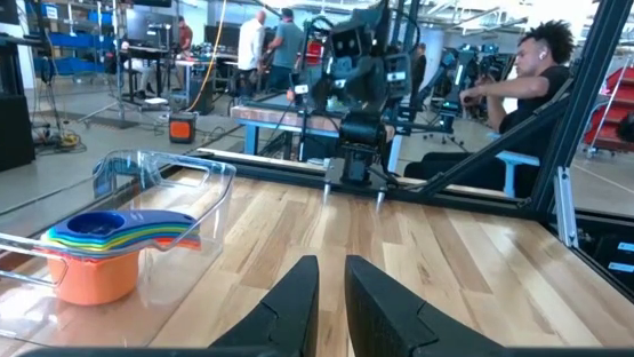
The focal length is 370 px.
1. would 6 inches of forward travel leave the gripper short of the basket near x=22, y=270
yes
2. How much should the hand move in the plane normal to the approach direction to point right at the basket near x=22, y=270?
The gripper should go 12.3 inches left and 5.6 inches down.
